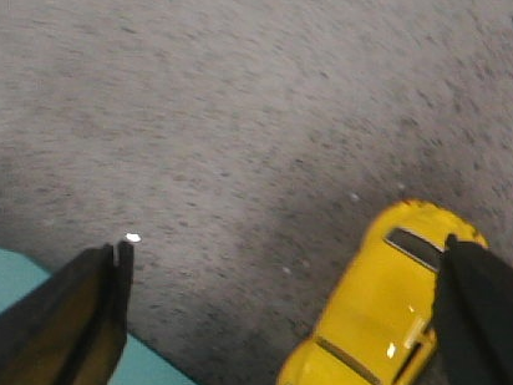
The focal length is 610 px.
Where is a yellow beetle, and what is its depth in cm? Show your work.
Location: (343, 384)
Edge pixels: (331, 295), (429, 356)
Span in pixels = √((429 - 331)² + (356 - 295)²) = 115 px
Actual span ≈ 4.3 cm
Depth = focal length × actual span / span in pixels = 610 × 4.3 / 115 = 22.8 cm
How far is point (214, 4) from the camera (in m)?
0.342
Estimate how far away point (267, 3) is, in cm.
32.9
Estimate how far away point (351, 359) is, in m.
0.230
